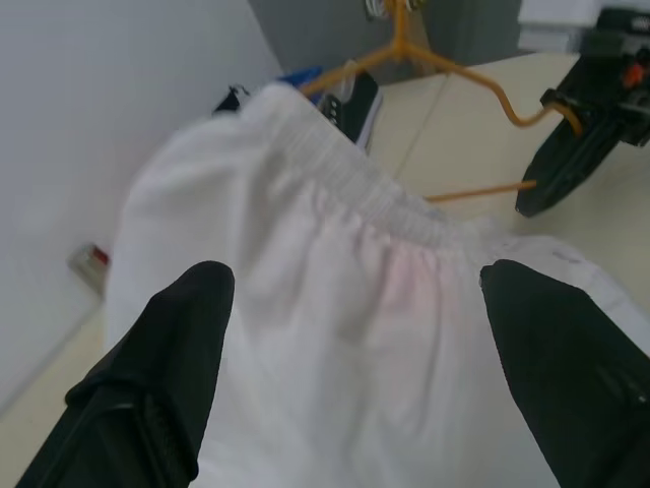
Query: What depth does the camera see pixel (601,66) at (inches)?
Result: 8.5 in.
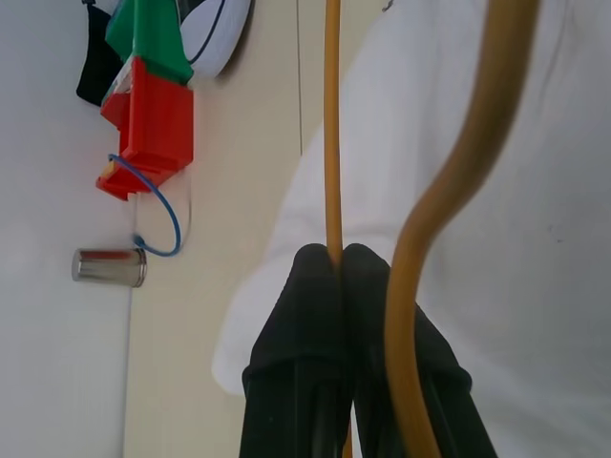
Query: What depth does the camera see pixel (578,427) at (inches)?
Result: 5.4 in.
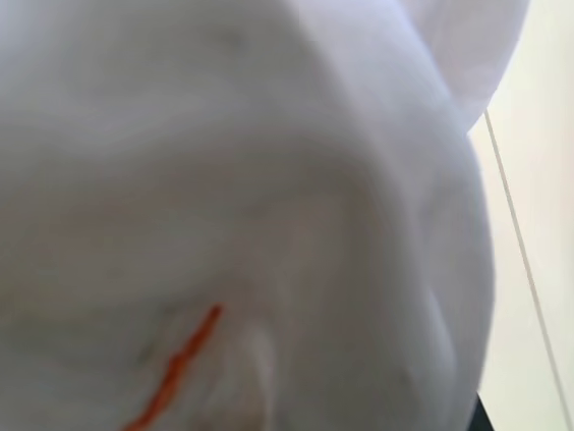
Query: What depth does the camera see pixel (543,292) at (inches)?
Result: 9.7 in.
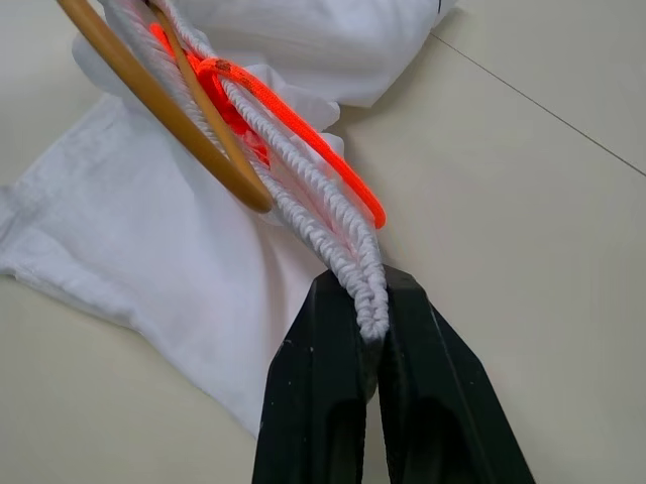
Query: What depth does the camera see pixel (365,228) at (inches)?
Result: 3.1 in.
